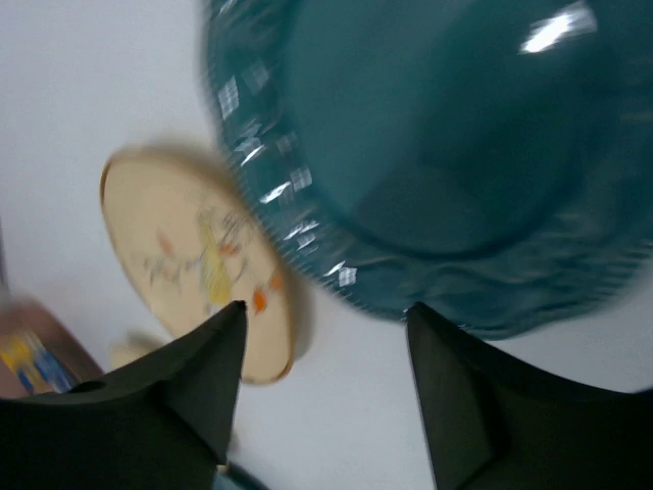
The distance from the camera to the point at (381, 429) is 299 millimetres.
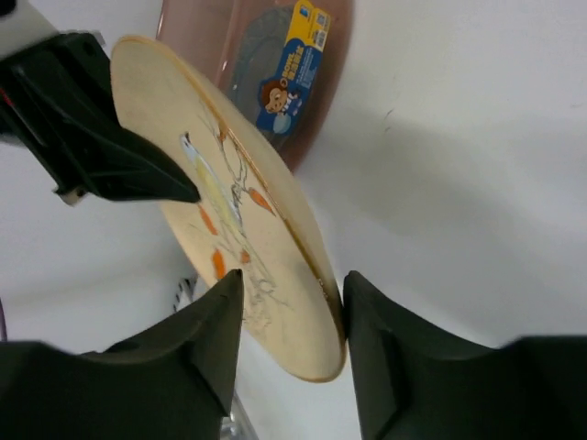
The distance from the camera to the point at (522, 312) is 257 millimetres.
